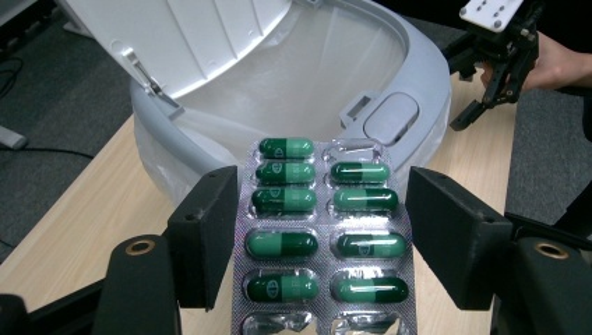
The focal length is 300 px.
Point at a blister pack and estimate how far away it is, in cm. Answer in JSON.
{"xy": [323, 246], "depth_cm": 8.7}
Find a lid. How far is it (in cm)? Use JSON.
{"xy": [187, 38], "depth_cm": 21.3}
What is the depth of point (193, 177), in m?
0.18
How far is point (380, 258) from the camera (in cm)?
8.6
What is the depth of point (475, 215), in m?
0.07
